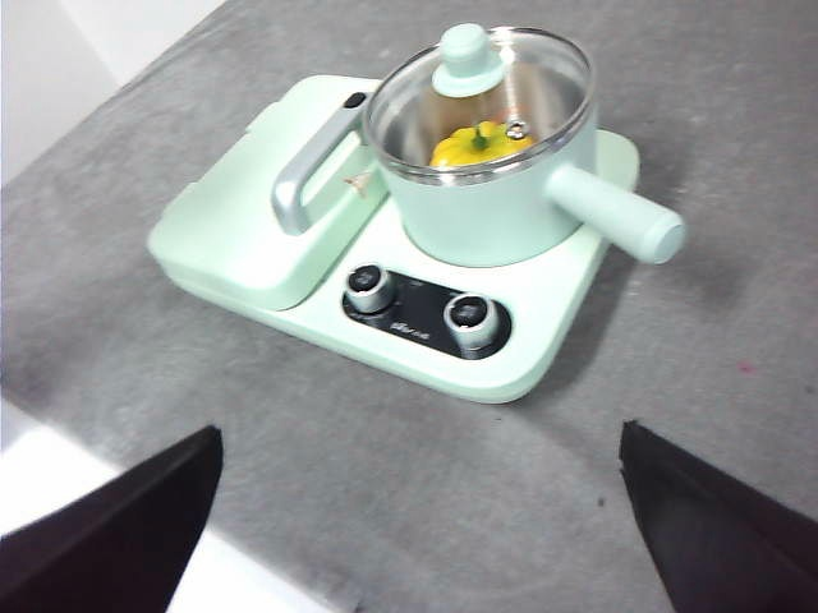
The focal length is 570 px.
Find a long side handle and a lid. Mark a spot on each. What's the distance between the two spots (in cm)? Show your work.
Long side handle: at (290, 181), depth: about 42.2 cm
Lid: at (524, 79), depth: about 40.6 cm
Difference in the image plane: about 18.1 cm
Depth difference = 42.2 - 40.6 = 1.6 cm
Total distance = sqrt(difference in the image plane^2 + depth difference^2) = sqrt(18.1^2 + 1.6^2) = 18.2 cm
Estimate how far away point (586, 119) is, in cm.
36.0
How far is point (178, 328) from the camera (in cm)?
53.5
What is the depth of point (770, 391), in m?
0.365
